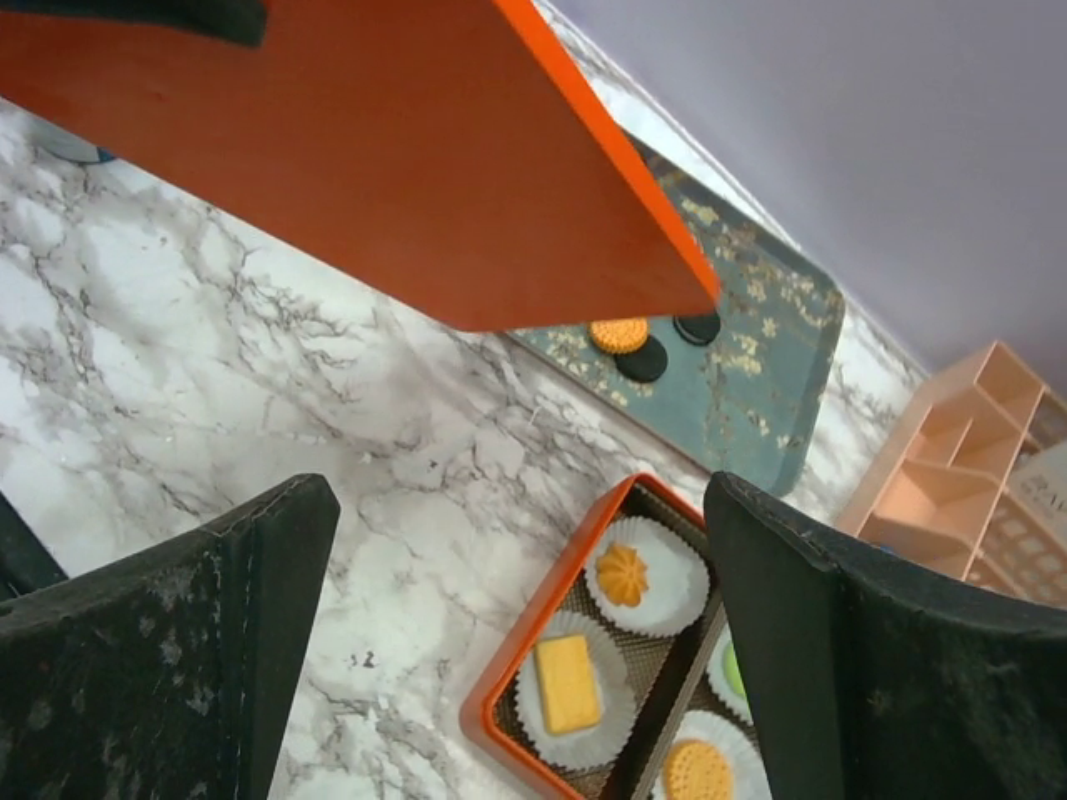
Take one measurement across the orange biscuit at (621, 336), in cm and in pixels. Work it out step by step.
Actual size ~ 4.6 cm
Edge pixels: (593, 339), (648, 335)
Apparent size = sqrt((648 - 593)**2 + (339 - 335)**2) = 55 px
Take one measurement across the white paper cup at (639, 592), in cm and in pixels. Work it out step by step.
Actual size ~ 8.0 cm
Edge pixels: (617, 626), (677, 536)
Apparent size = sqrt((677 - 617)**2 + (626 - 536)**2) = 108 px
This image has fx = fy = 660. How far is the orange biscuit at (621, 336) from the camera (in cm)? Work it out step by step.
Distance from the camera = focal length * actual size / apparent size = 660 * 4.6 / 55 = 55.2 cm
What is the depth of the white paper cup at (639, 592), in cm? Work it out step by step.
Distance from the camera = focal length * actual size / apparent size = 660 * 8.0 / 108 = 48.9 cm
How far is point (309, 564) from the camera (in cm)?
13.4
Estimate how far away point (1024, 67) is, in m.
0.527
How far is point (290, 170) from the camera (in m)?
0.291
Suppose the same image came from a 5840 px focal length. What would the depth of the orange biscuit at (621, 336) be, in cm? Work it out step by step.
Distance from the camera = focal length * actual size / apparent size = 5840 * 4.6 / 55 = 488.4 cm
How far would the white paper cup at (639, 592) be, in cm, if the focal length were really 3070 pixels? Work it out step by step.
Distance from the camera = focal length * actual size / apparent size = 3070 * 8.0 / 108 = 227.4 cm
